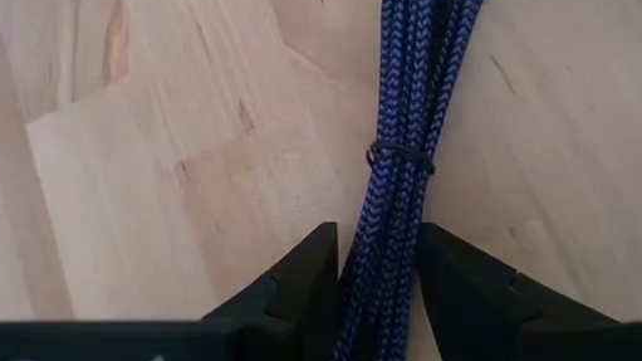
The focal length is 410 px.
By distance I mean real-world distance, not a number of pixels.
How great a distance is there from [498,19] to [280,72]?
5.1cm

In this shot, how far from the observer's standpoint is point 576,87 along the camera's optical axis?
0.271ft

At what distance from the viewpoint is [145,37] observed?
10.3cm

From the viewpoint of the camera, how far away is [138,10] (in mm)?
104

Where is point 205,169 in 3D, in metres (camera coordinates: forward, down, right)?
(0.099, -0.003, -0.027)

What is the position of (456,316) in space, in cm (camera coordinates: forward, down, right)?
(7.8, 2.7, 2.7)

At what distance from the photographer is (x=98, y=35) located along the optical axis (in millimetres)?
104

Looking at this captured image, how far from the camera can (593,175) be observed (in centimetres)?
8.0

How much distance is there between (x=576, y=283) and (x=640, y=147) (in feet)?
0.10

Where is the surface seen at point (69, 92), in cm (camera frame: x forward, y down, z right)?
(10.6, -2.2, -6.4)

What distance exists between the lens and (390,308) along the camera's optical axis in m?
0.09

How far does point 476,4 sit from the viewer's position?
88mm

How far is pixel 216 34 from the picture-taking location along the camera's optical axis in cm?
10.0

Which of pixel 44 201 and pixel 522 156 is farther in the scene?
pixel 44 201

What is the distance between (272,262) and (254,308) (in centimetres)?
3.1

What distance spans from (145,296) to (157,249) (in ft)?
0.04

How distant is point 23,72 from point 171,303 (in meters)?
0.07

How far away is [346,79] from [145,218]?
2.31 inches

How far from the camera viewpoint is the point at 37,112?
0.11 m
